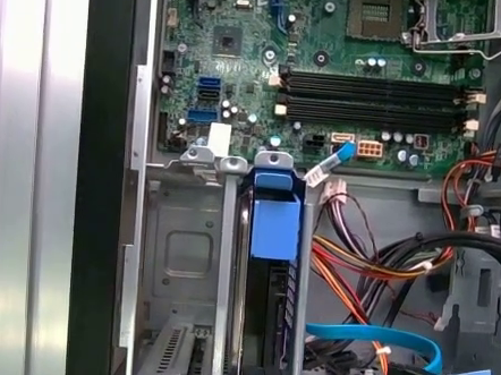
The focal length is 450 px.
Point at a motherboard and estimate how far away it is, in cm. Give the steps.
Position in the image: (287, 37)
Edges: (164, 35), (485, 61)
Apparent size = √((485 − 164)² + (61 − 35)²) = 322 px
Real size ≈ 24.3 cm
Distance = focal length × real size ÷ apparent size = 450 × 24.3 ÷ 322 = 34.0 cm
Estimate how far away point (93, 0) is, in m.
0.181
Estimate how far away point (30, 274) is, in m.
0.361
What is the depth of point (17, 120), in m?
0.355
